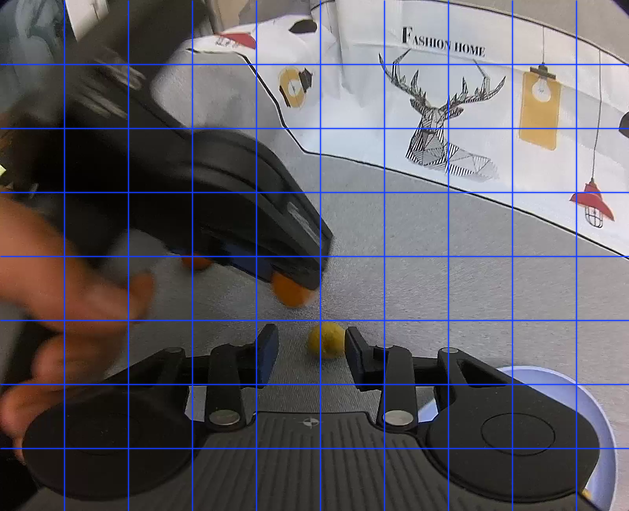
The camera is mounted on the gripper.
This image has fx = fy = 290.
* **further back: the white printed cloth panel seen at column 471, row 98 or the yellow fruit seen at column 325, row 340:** The white printed cloth panel.
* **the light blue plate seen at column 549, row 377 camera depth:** 0.141 m.
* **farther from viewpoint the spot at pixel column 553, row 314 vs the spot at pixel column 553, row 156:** The spot at pixel column 553, row 156.
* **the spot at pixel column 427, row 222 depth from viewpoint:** 0.280 m.
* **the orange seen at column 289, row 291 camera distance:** 0.206 m.
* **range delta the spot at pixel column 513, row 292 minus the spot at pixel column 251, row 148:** 0.134 m.
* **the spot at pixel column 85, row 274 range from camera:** 0.066 m.
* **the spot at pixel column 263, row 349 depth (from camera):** 0.104 m.
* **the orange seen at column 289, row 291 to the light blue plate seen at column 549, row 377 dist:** 0.200 m.
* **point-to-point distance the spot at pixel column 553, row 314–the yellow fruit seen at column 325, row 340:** 0.205 m.
